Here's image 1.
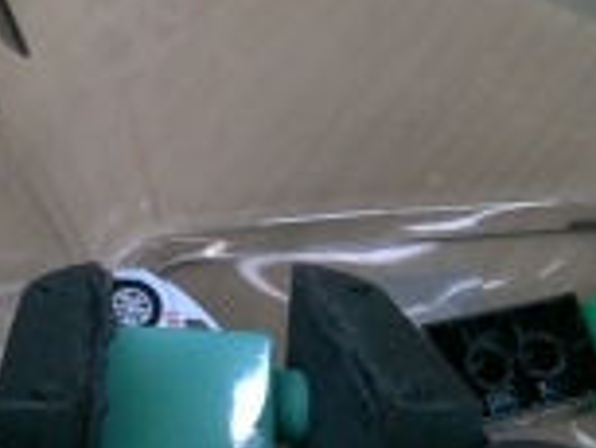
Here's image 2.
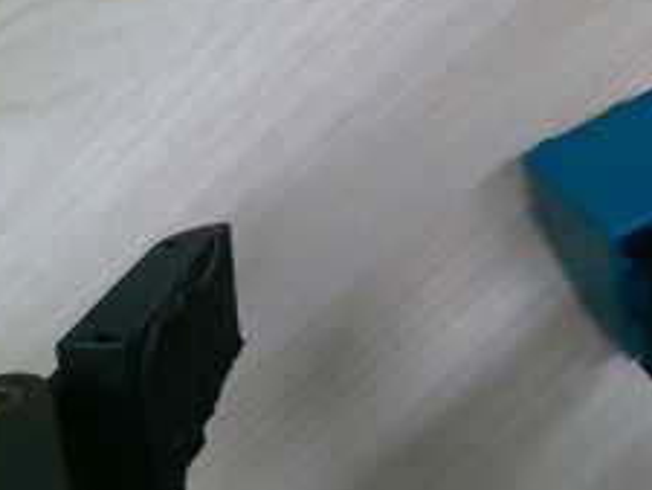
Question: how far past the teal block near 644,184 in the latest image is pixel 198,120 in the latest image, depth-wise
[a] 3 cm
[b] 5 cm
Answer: b

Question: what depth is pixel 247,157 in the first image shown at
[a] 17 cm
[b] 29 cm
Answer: b

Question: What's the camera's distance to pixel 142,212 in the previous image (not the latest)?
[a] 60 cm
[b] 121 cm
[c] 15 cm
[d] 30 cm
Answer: d

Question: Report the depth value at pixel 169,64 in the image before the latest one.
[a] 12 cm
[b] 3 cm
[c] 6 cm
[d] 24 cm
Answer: d

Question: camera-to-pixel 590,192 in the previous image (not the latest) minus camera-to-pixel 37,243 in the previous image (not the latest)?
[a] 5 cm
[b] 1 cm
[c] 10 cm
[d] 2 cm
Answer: c

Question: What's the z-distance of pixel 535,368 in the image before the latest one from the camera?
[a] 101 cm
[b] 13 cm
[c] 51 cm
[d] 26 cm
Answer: d

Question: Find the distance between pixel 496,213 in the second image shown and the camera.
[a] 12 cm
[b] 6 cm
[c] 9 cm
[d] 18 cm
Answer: a

